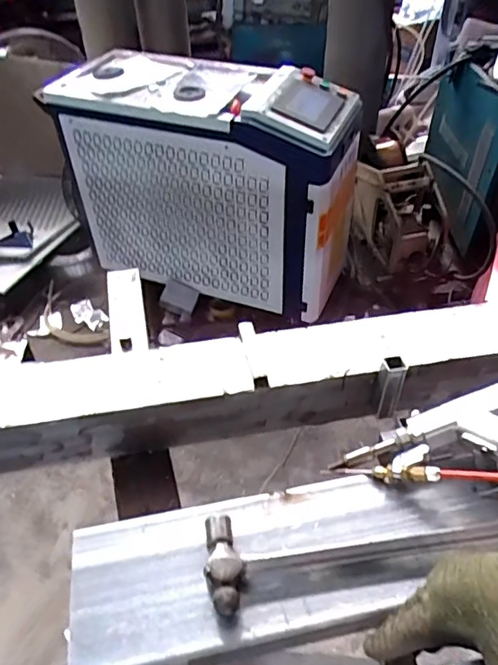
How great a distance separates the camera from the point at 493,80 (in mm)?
1614

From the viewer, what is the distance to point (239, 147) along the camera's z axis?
4.322 feet

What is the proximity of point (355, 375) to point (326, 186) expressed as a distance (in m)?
0.80

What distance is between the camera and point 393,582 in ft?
1.74

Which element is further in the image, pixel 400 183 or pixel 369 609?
pixel 400 183

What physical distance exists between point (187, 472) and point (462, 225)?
123.2 centimetres

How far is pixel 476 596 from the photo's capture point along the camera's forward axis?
368mm

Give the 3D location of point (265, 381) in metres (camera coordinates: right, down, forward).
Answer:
(0.021, 0.062, 0.662)

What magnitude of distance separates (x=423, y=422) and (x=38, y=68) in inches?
64.15

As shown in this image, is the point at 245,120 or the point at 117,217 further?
the point at 117,217

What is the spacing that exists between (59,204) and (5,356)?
83.0 cm

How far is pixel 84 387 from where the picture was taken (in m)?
0.69

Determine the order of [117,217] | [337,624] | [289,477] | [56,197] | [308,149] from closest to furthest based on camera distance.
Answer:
1. [337,624]
2. [308,149]
3. [289,477]
4. [117,217]
5. [56,197]

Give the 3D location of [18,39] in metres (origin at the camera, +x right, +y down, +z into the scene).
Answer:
(-0.998, -1.264, 2.268)

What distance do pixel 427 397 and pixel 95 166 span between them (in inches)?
47.28

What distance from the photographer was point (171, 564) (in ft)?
1.78

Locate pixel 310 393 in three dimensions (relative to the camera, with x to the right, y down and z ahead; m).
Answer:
(0.081, 0.079, 0.682)

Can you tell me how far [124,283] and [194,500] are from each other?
66.0 cm

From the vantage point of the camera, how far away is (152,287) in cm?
179.2

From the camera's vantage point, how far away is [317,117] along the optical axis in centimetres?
131.2

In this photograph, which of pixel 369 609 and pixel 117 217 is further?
pixel 117 217

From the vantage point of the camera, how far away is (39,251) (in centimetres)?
183.9

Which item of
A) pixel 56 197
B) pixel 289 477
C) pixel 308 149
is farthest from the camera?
pixel 56 197
